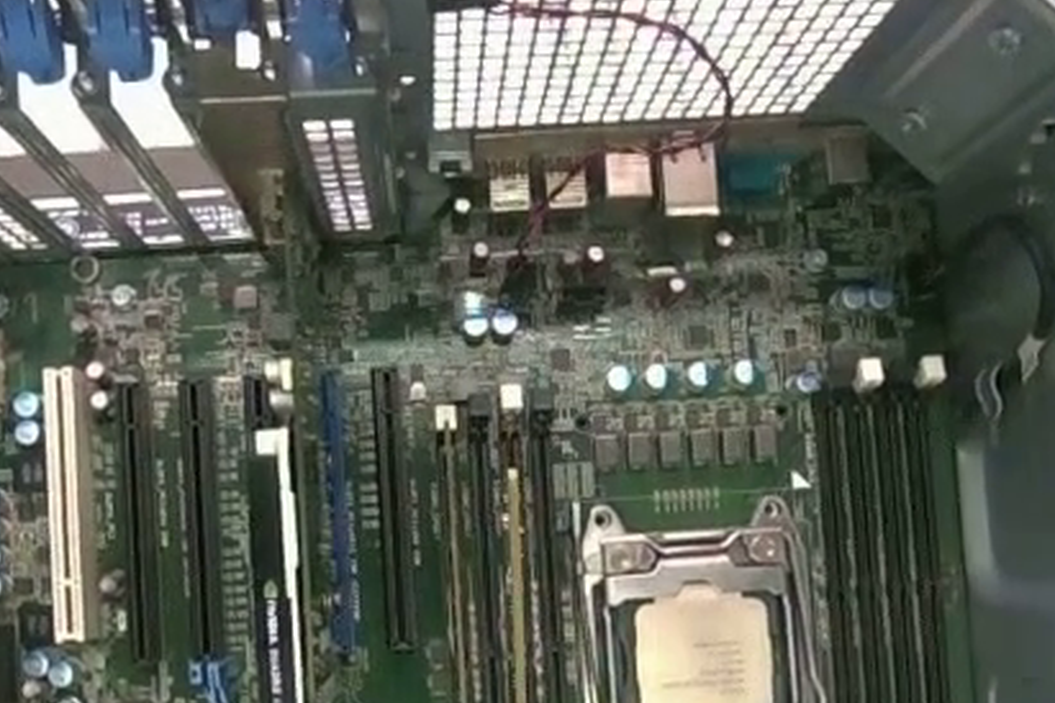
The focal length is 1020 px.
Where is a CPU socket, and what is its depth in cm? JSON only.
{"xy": [704, 691], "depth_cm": 32.5}
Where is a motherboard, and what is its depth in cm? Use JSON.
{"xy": [355, 640], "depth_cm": 32.9}
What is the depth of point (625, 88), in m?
0.28
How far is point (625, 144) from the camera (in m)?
0.31
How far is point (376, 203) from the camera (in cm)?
30.1
